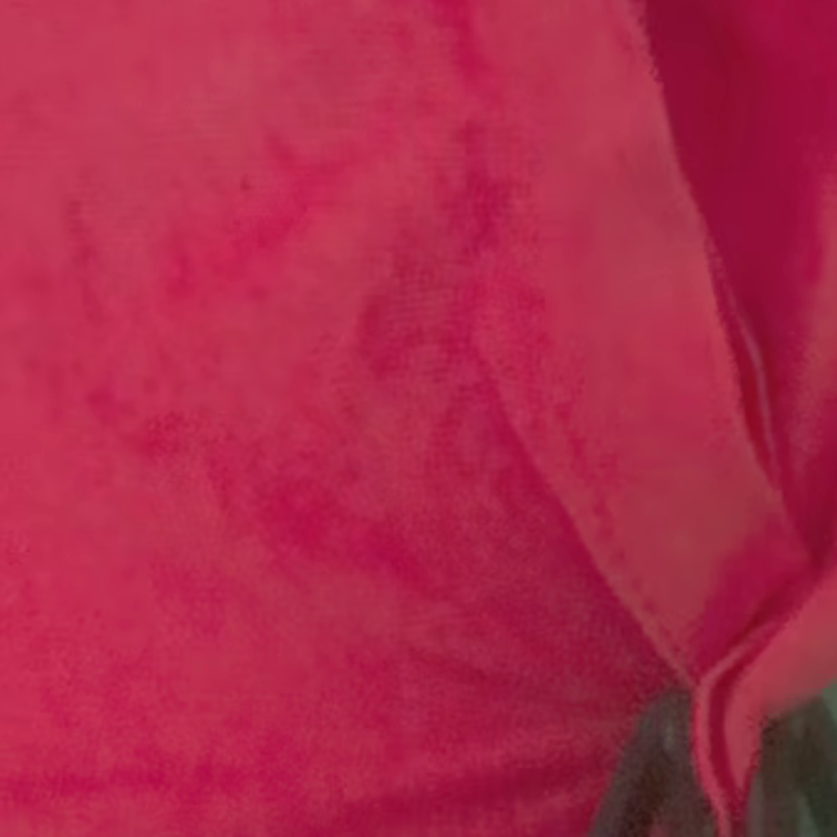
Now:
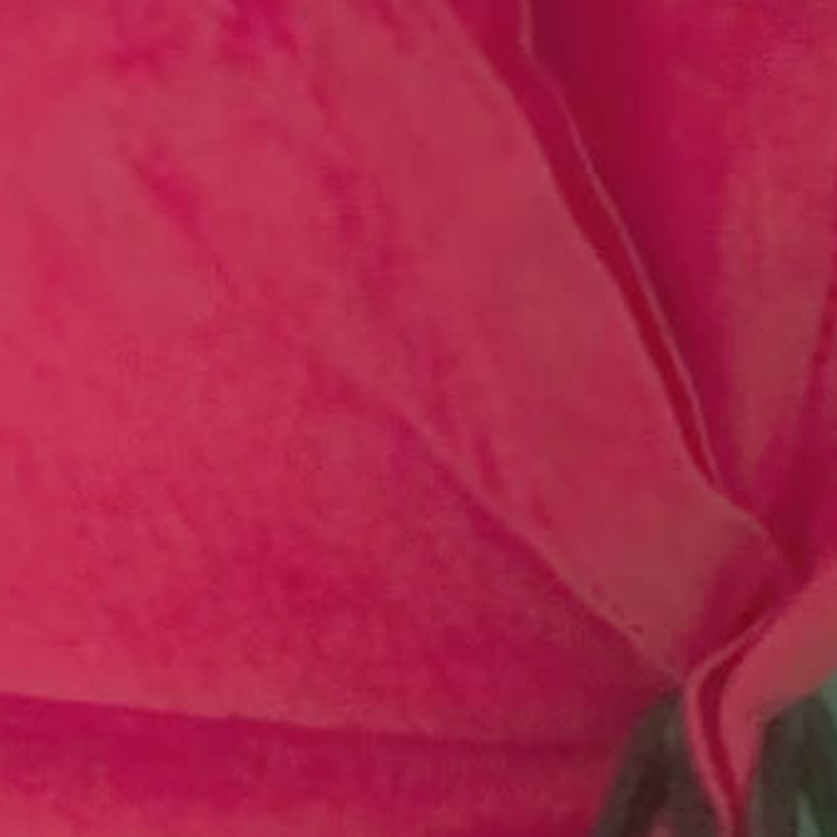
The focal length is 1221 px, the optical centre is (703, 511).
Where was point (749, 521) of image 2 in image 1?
moved
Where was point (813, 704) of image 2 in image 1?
on the gripper
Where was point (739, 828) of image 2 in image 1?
on the gripper
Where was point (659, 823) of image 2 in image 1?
on the gripper
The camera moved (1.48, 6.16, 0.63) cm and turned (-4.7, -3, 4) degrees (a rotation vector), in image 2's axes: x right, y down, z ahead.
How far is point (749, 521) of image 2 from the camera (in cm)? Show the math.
In image 1: it moved, so can't triangulate
Depth by eye ≈ 8.9 cm
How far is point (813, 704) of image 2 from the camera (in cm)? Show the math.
In image 1: it moves with the camera, so can't triangulate
Depth by eye ≈ 9.1 cm
